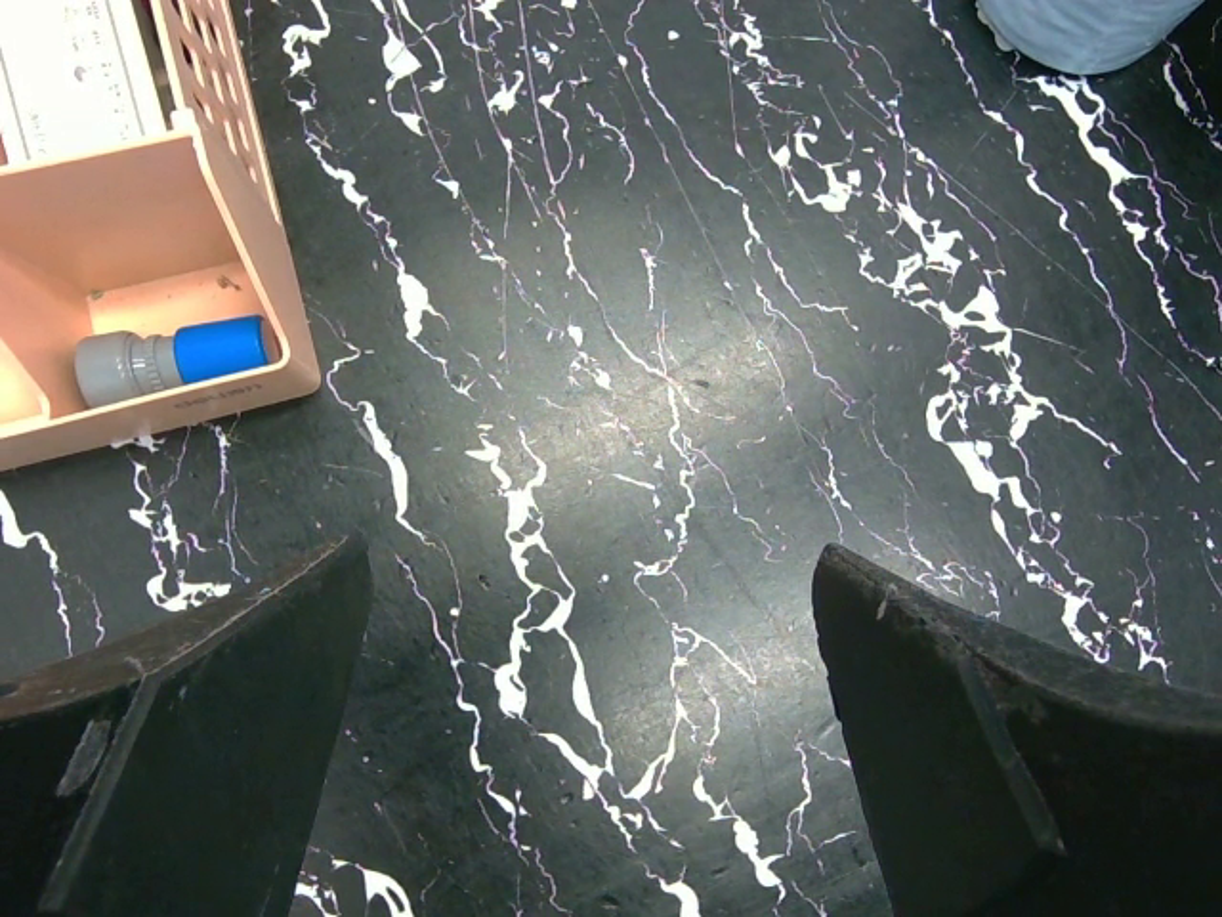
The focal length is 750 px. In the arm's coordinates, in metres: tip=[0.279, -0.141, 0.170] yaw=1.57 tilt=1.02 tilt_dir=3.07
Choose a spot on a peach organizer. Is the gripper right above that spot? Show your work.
Peach organizer: pixel (155, 234)
Going straight down, the gripper lands at: (550, 565)
Error right in the picture ≈ -0.146 m
Error up in the picture ≈ 0.117 m
Picture right, in the arm's axes = (cos(yaw), sin(yaw)) = (cos(1.57), sin(1.57)) = (0.001, 1.000)
Picture up, in the arm's axes = (-sin(yaw), cos(yaw)) = (-1.000, 0.001)
Move = error right × picture right + error up × picture up = -0.146 × (0.001, 1.000) + 0.117 × (-1.000, 0.001) = (-0.117, -0.146) m
Goal = tip + move = (0.279, -0.141) + (-0.117, -0.146) = (0.162, -0.287) m
Distance to move = √((-0.117)² + (-0.146)²) = 0.187 m
Lined up (within 0.02 m)? 0.187 ≥ 0.02, so no
